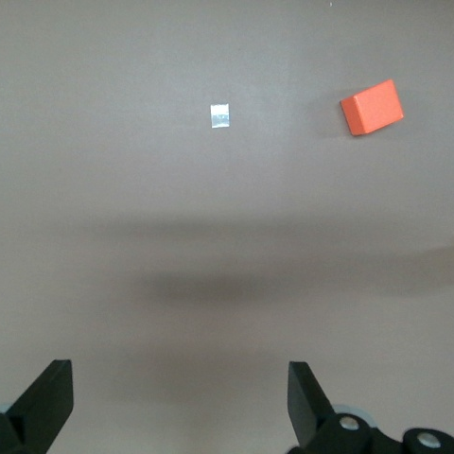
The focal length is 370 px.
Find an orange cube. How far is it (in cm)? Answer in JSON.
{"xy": [375, 108], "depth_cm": 44.3}
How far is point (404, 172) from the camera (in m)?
0.502
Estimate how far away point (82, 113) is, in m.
0.495
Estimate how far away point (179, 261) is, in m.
0.538
